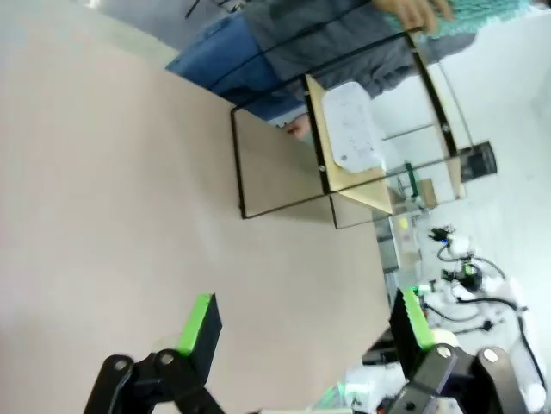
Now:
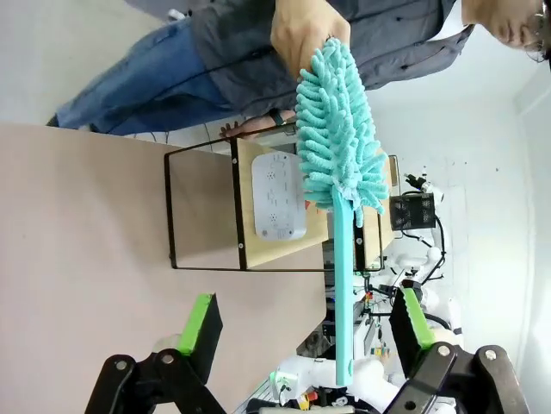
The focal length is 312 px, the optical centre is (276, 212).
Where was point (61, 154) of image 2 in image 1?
[135, 78]
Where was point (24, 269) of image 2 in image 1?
[83, 168]
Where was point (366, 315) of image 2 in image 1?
hidden
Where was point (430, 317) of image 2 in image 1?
[500, 302]
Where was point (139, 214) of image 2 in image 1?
[209, 155]
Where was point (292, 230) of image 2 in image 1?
[373, 148]
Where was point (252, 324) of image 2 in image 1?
[325, 309]
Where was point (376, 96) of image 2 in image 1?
[404, 124]
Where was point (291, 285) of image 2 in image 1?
[357, 279]
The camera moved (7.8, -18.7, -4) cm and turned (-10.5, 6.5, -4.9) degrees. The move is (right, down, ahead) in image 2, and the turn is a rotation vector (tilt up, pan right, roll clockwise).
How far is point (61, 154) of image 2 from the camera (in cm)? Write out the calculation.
Same point in image 1: (135, 78)
Lens distortion: too large to triangulate
Estimated depth: about 34.9 cm
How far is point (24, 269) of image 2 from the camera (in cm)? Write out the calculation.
Same point in image 1: (83, 168)
Lens distortion: too large to triangulate
Estimated depth: about 29.1 cm
